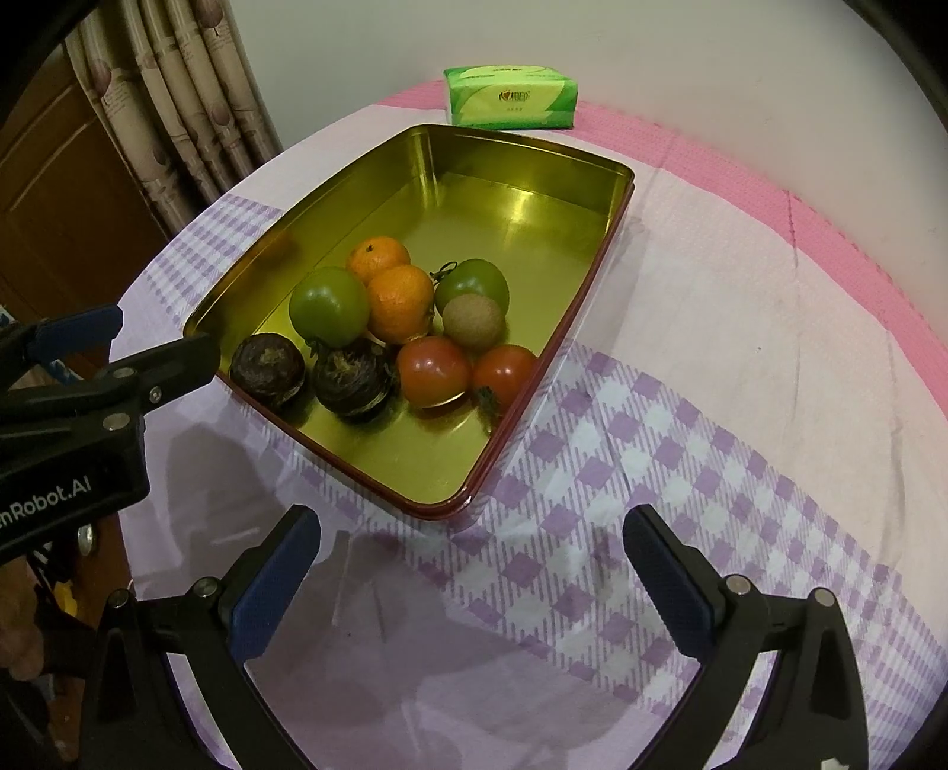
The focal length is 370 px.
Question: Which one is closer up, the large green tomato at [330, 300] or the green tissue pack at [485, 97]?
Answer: large green tomato

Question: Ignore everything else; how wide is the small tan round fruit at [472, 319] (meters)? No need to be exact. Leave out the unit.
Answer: 0.03

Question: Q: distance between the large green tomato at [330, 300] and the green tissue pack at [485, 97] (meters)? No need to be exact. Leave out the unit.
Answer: 0.30

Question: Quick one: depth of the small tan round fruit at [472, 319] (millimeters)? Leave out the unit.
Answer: 146

